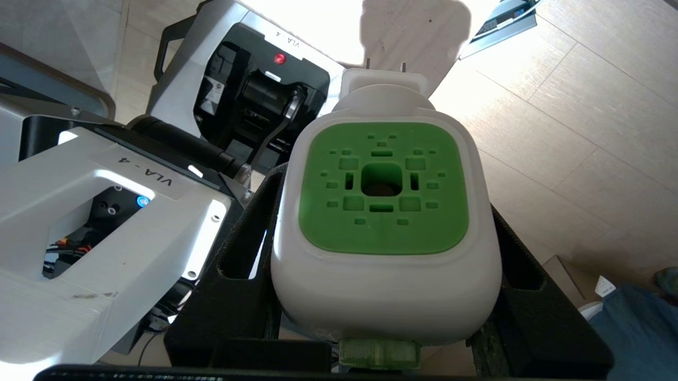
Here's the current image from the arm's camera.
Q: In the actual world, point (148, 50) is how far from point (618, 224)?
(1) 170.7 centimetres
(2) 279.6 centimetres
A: (1) 170.7 centimetres
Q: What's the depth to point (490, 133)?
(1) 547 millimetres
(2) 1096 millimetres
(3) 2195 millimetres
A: (2) 1096 millimetres
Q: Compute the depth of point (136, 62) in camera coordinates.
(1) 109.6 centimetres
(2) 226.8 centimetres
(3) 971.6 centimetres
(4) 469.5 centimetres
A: (1) 109.6 centimetres
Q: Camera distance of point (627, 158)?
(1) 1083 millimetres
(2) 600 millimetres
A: (1) 1083 millimetres
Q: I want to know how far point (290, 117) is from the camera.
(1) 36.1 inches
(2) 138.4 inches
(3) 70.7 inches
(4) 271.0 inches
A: (1) 36.1 inches
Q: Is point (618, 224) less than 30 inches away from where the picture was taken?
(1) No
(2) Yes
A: (1) No
